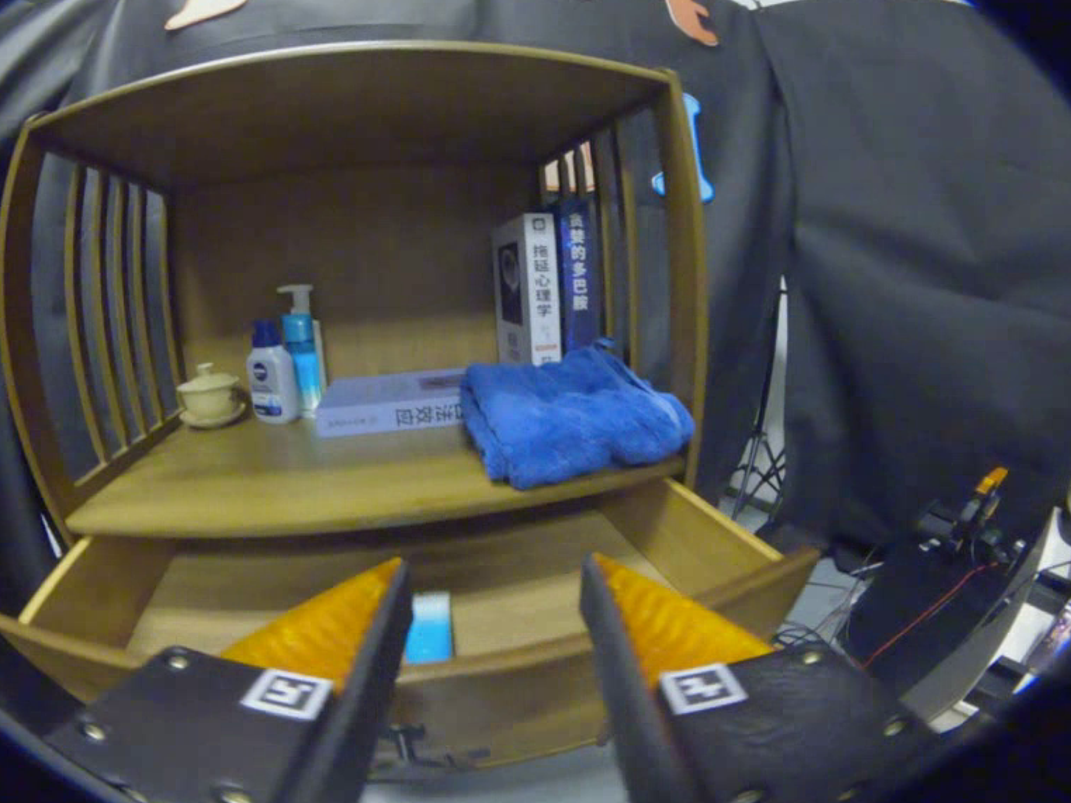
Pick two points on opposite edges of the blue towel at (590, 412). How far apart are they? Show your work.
True size ≈ 16.2 cm
Opposite edges: (470, 431), (676, 399)
Apparent size = √((676 − 470)² + (431 − 399)²) = 208 px
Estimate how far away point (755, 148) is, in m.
0.800
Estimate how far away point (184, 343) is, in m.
0.522
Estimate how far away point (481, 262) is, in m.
0.615
